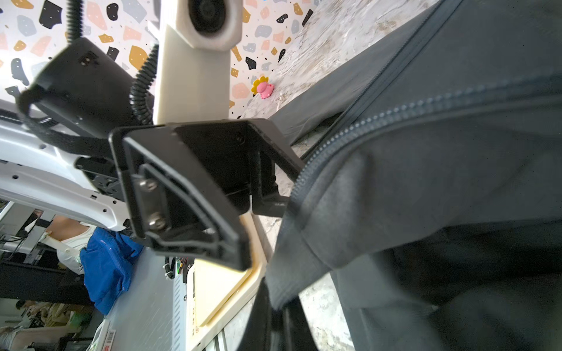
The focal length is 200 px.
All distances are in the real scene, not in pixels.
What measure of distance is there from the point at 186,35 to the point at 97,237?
87.9 cm

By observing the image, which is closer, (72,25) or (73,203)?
(72,25)

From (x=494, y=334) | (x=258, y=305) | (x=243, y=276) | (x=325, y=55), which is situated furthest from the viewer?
(x=325, y=55)

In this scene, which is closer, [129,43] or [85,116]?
[85,116]

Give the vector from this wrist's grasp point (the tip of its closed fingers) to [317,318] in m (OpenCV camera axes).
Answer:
(0.043, 0.089, 0.108)

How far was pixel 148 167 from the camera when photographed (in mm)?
88

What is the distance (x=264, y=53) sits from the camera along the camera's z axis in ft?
2.234

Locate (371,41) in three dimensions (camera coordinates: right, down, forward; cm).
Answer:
(16.8, -22.0, 35.1)

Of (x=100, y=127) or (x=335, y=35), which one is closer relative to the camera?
(x=100, y=127)

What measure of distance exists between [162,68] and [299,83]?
41.2 cm

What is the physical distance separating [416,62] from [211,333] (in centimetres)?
38.9

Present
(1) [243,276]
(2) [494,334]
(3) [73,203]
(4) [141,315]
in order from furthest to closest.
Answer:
1. (4) [141,315]
2. (3) [73,203]
3. (1) [243,276]
4. (2) [494,334]

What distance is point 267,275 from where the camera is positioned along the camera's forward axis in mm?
74

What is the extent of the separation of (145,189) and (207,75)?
0.069 m

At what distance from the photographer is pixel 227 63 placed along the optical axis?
0.123m

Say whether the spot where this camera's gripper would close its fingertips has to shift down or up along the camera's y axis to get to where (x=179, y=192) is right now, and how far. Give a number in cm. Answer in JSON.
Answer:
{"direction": "up", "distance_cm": 4.3}

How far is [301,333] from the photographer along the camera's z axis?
0.203ft

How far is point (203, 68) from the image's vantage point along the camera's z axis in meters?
0.114

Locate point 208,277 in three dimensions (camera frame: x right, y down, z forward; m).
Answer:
(-0.107, 0.153, 0.310)

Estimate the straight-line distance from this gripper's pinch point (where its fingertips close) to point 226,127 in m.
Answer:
0.091

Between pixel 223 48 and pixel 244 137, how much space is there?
5.1 cm

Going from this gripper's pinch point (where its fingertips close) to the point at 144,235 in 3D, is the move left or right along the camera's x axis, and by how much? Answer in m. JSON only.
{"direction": "left", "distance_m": 0.072}

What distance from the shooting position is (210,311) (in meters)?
0.269

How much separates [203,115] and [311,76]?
0.382 metres

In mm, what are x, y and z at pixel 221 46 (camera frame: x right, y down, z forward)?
(-32, -68, 113)

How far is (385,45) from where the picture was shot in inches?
12.05

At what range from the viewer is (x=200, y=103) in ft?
0.394
